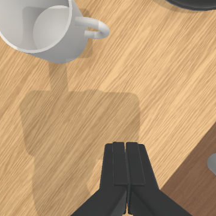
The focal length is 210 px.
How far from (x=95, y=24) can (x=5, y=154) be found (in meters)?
0.26

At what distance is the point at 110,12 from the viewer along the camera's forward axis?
0.31 m

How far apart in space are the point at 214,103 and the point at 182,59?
0.08m

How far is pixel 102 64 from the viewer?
1.057 ft

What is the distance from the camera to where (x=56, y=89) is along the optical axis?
331mm

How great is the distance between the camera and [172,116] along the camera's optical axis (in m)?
0.32

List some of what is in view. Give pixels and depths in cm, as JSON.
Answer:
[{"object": "mug", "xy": [46, 27], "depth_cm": 31.9}]

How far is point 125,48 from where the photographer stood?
1.041 ft

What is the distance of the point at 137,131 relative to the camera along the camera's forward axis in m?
0.33

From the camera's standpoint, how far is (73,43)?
259mm

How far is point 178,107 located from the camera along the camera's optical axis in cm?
32.0

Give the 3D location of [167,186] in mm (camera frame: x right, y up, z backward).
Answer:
(274, -363, -979)

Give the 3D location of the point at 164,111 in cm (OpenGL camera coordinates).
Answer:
(8.6, -0.5, -32.2)

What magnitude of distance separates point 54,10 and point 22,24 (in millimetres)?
55
